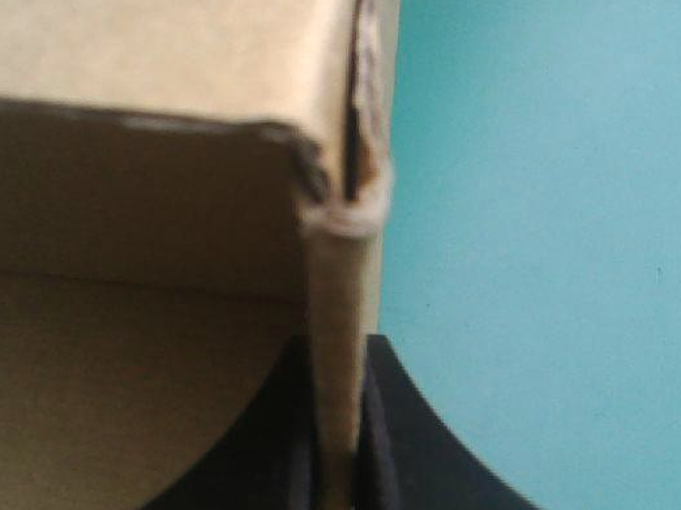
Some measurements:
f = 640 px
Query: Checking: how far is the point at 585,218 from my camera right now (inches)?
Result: About 10.6 in.
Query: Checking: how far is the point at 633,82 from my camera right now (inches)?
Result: About 11.9 in.
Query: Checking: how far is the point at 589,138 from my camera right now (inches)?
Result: About 11.4 in.
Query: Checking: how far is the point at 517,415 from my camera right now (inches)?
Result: About 9.1 in.
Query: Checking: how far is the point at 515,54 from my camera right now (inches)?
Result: About 12.4 in.
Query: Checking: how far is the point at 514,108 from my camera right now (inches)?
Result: About 11.7 in.
